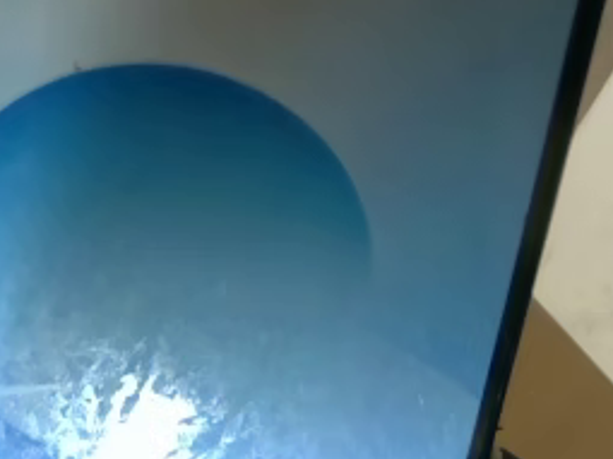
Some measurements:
Which sits in front relative to the camera, the spot at column 429, row 183 or the spot at column 582, row 299? Answer in a sentence.
The spot at column 429, row 183 is nearer the lens.
Please compute the straight-line distance between the spot at column 582, row 299 and the spot at column 227, row 448. Tell me briefly.
Close to 35.1 inches.
What distance is the spot at column 515, row 75 from the camera at? Tell me briefly.
Looks like 2.9 inches.
What distance is the spot at column 188, row 145 from the camera at? Answer in a sentence.
The depth is 2.8 inches.
